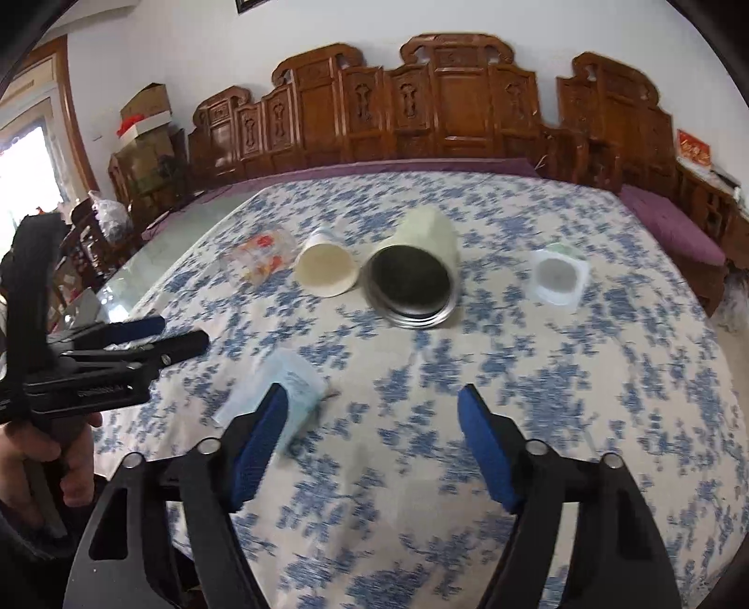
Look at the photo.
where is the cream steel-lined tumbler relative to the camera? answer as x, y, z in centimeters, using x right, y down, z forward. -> (4.3, -4.1, 28.7)
